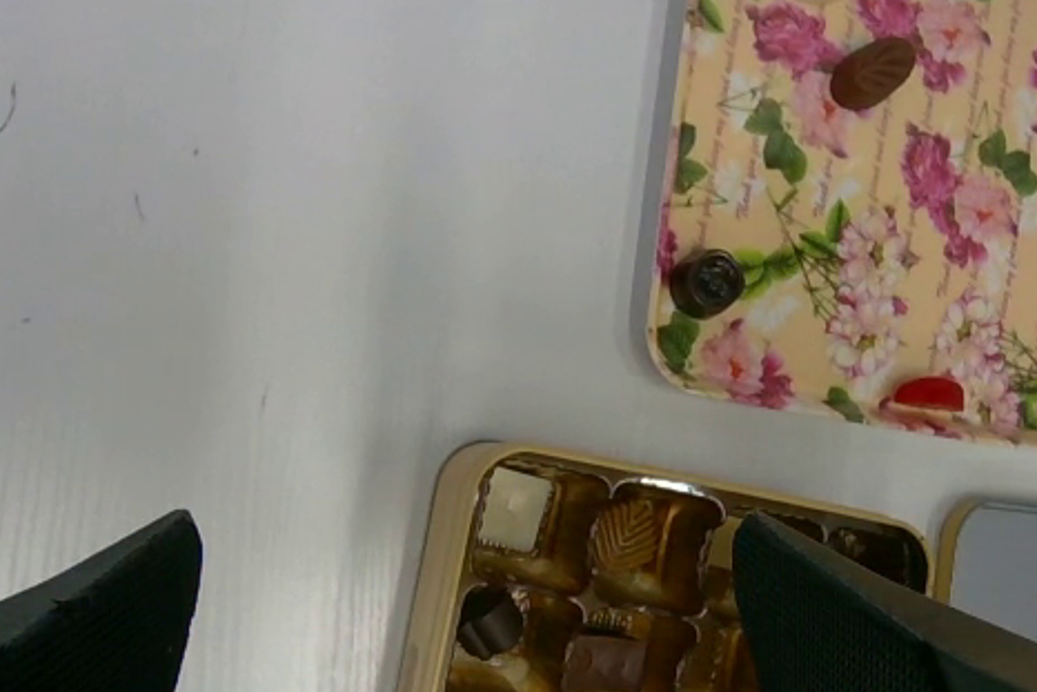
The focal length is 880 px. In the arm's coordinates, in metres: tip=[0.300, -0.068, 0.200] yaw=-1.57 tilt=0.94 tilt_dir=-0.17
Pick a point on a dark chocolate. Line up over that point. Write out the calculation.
Dark chocolate: pixel (490, 619)
Going straight down, the gripper lands at: (360, 501)
Error right in the image ≈ 0.044 m
Error up in the image ≈ -0.041 m
Image right, in the arm's axes = (cos(yaw), sin(yaw)) = (cos(-1.57), sin(-1.57)) = (0.001, -1.000)
Image up, in the arm's axes = (-sin(yaw), cos(yaw)) = (1.000, 0.001)
Move = error right × image right + error up × image up = 0.044 × (0.001, -1.000) + (-0.041) × (1.000, 0.001) = (-0.041, -0.044) m
Target = tip + move = (0.300, -0.068) + (-0.041, -0.044) = (0.259, -0.112) m
Distance to move = √((-0.041)² + (-0.044)²) = 0.060 m
Lined up before moving (within 0.02 m)? 0.060 ≥ 0.02, so no
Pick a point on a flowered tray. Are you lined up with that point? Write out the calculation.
Flowered tray: pixel (920, 234)
Going straight down, the gripper lands at: (360, 501)
Error right in the image ≈ 0.241 m
Error up in the image ≈ 0.115 m
Image right, in the arm's axes = (cos(yaw), sin(yaw)) = (cos(-1.57), sin(-1.57)) = (0.001, -1.000)
Image up, in the arm's axes = (-sin(yaw), cos(yaw)) = (1.000, 0.001)
Move = error right × image right + error up × image up = 0.241 × (0.001, -1.000) + 0.115 × (1.000, 0.001) = (0.115, -0.241) m
Target = tip + move = (0.300, -0.068) + (0.115, -0.241) = (0.415, -0.309) m
Distance to move = √(0.115² + (-0.241)²) = 0.267 m
Lined up (within 0.02 m)? 0.267 ≥ 0.02, so no
